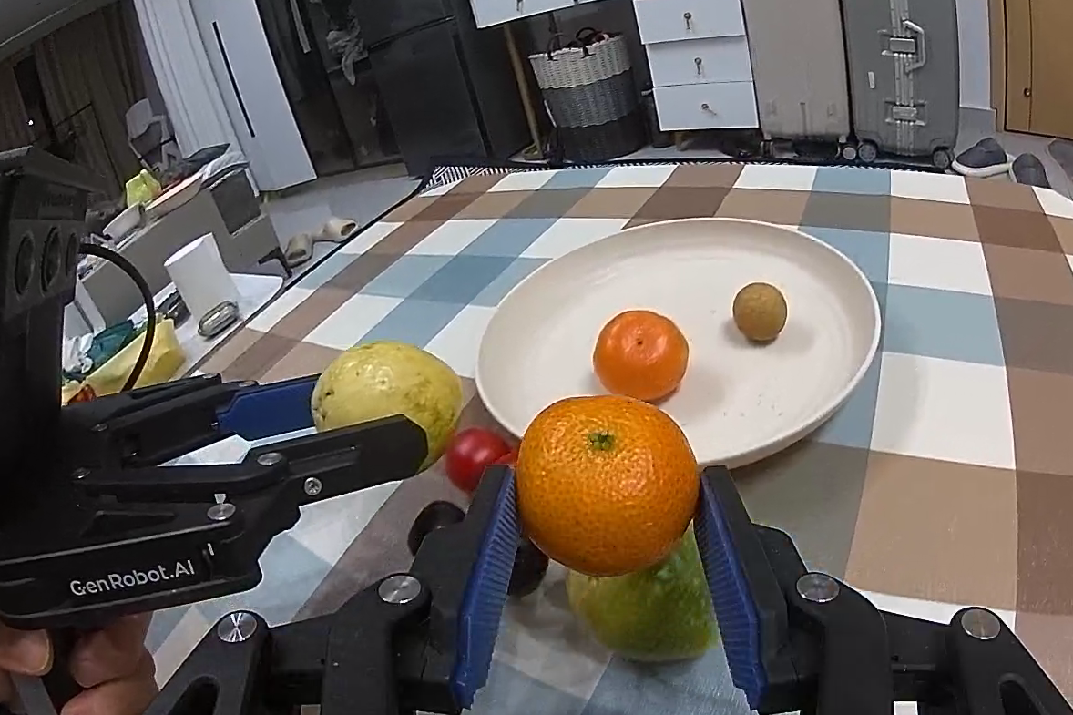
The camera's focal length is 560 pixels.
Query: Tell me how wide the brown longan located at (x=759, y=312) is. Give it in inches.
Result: 1 in
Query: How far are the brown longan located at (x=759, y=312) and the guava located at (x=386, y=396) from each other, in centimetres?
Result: 17 cm
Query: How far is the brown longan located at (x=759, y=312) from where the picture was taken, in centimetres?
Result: 26 cm
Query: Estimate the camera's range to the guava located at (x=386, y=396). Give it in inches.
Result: 7 in
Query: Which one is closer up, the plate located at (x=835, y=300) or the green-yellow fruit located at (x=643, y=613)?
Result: the green-yellow fruit
